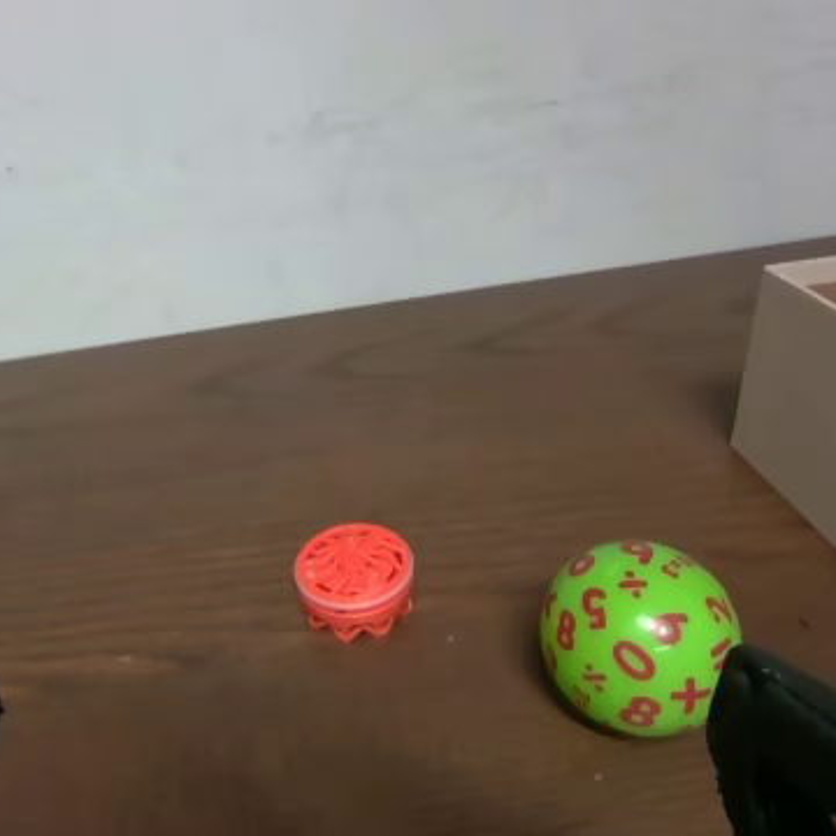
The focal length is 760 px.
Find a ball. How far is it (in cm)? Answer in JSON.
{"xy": [639, 637], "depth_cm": 23.4}
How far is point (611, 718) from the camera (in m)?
0.246
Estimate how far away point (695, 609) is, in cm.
23.6
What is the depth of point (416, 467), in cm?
41.9
